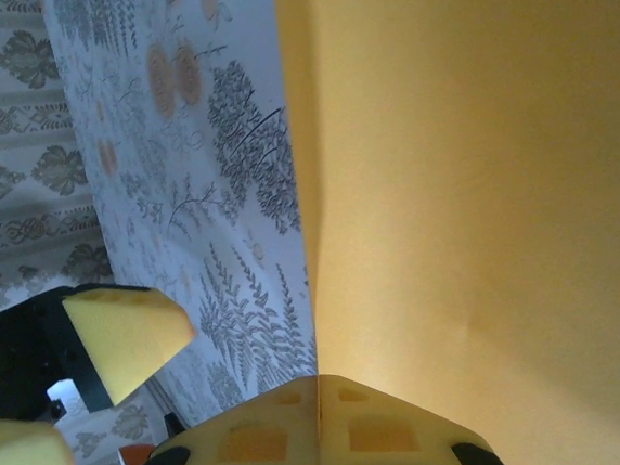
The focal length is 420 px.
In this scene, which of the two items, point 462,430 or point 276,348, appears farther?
point 276,348

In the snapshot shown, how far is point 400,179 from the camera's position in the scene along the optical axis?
0.356 feet

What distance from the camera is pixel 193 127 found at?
0.692 feet

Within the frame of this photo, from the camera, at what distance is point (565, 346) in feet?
0.276

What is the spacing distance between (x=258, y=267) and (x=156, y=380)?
40.8 cm

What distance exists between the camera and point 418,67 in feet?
0.312

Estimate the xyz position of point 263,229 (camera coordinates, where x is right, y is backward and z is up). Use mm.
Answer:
(-19, -178, 1)

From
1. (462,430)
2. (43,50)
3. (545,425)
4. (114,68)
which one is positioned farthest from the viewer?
(43,50)

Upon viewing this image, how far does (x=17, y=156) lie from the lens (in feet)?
1.783

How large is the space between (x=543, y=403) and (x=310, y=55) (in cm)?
10.8

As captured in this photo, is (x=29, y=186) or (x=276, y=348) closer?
(x=276, y=348)

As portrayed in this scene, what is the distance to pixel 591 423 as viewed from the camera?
0.084 metres

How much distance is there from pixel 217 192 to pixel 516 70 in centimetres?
15.6

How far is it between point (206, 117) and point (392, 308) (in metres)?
0.127

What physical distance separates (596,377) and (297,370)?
0.129m

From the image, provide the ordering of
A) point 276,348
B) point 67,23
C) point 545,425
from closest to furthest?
point 545,425 < point 276,348 < point 67,23

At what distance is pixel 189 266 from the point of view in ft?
0.921

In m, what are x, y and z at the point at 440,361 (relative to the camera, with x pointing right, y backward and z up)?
(0.035, -0.114, -0.035)

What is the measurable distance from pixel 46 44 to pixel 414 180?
60.9 centimetres

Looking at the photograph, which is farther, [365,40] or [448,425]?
[365,40]

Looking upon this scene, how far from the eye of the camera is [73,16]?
14.30 inches

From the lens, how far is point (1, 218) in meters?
0.546

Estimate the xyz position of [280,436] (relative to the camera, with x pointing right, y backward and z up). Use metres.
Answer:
(-0.005, -0.070, -0.034)
